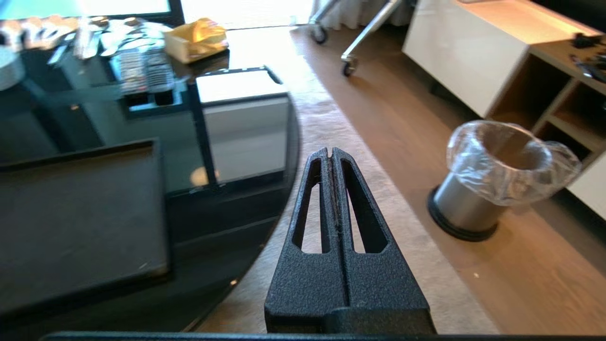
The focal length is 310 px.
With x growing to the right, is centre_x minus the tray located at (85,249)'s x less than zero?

no

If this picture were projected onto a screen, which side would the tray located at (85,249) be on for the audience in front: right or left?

left

